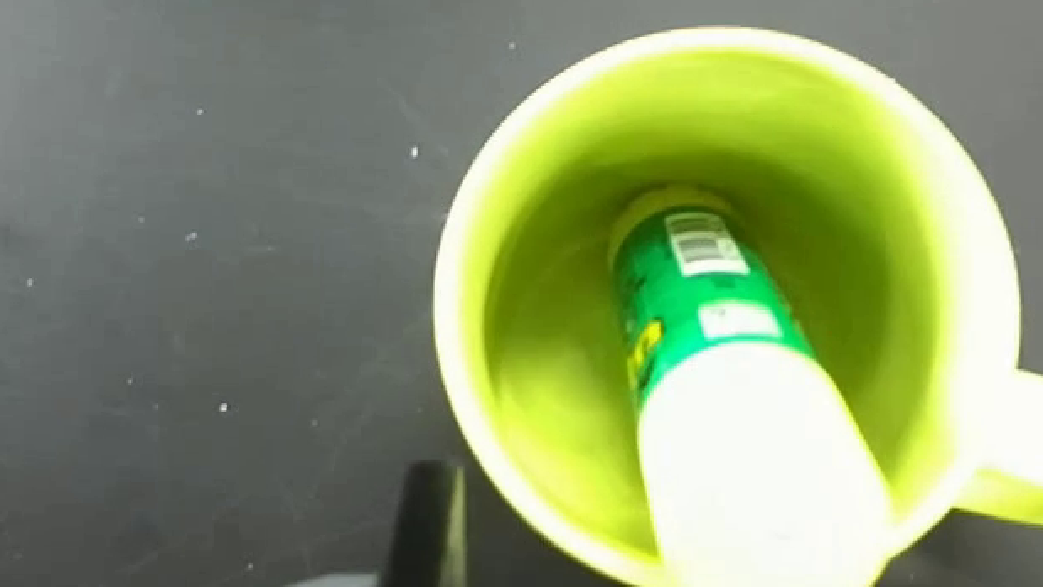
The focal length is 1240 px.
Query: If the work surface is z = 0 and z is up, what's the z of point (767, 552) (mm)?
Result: 112
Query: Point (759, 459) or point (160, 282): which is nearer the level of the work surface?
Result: point (160, 282)
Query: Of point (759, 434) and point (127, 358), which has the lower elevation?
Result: point (127, 358)
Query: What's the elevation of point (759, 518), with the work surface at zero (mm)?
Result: 112
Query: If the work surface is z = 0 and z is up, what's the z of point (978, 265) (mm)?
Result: 93
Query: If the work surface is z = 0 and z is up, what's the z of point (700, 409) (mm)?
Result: 102
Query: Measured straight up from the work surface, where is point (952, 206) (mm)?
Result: 94
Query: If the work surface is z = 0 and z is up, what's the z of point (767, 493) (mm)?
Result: 111
